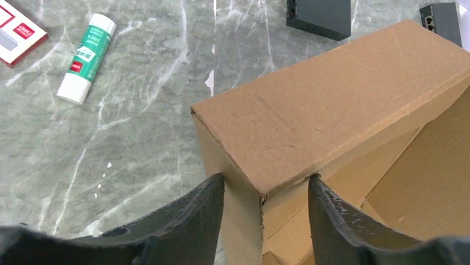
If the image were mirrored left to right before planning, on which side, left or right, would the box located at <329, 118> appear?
left
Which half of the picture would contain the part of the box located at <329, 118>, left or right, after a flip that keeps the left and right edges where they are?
right
